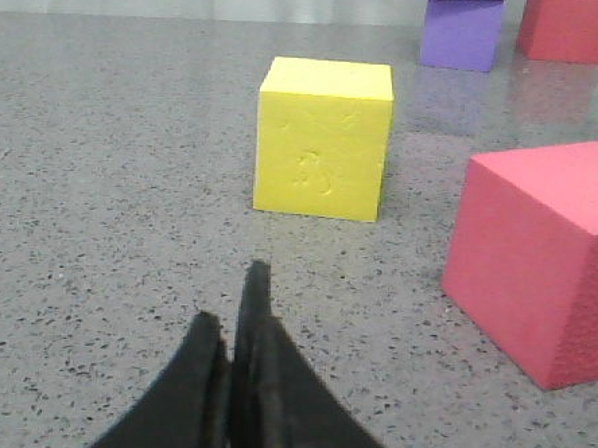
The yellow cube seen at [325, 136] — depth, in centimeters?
30.2 centimeters from the camera.
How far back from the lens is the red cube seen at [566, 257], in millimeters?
The red cube seen at [566, 257] sits about 202 millimeters away.
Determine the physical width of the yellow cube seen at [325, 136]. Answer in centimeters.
5.9 centimeters wide.
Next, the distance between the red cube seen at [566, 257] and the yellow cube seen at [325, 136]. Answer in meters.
They're about 0.127 meters apart.
